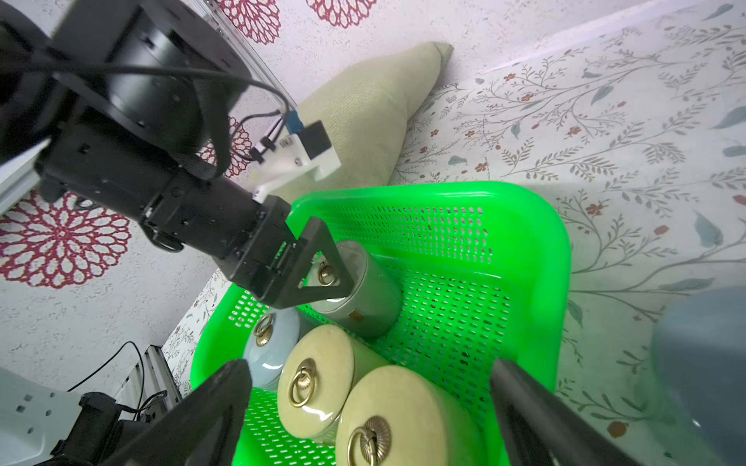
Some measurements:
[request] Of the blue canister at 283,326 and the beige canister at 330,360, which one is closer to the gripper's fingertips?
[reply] the beige canister
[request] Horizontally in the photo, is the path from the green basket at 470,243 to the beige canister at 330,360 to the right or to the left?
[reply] left
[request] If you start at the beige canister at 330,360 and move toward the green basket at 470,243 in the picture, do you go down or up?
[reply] up
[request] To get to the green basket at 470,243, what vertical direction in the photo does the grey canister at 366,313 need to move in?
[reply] up
